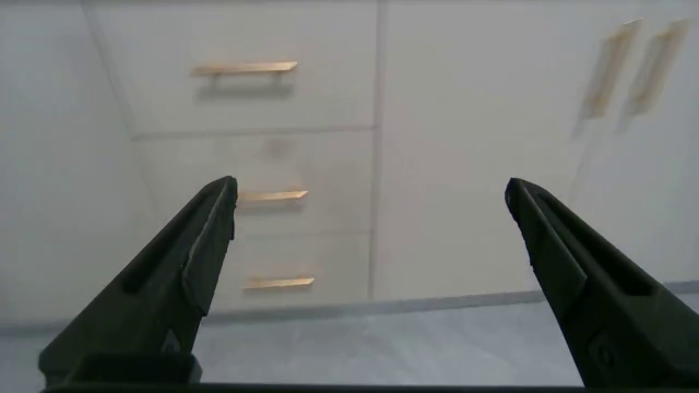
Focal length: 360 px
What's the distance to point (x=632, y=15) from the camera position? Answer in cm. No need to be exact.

57cm.

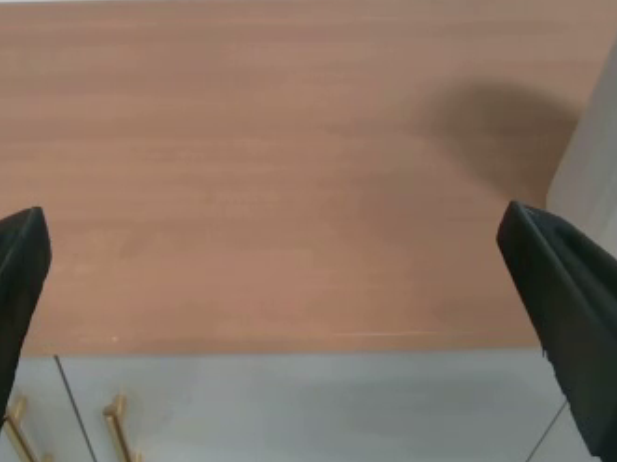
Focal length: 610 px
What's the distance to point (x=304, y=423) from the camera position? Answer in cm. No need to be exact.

49cm.

